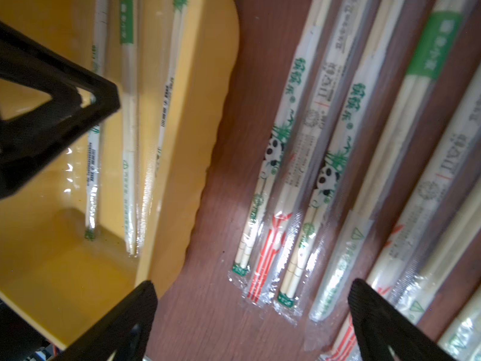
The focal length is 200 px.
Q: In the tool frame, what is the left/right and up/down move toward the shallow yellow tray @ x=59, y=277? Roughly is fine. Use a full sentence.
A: The alignment correction needed for the shallow yellow tray @ x=59, y=277 in the end effector's frame is 16 cm to the left and 5 cm down.
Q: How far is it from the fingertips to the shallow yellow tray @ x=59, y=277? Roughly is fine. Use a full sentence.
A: Distance from the claw tips to the shallow yellow tray @ x=59, y=277 is estimated at 17 cm.
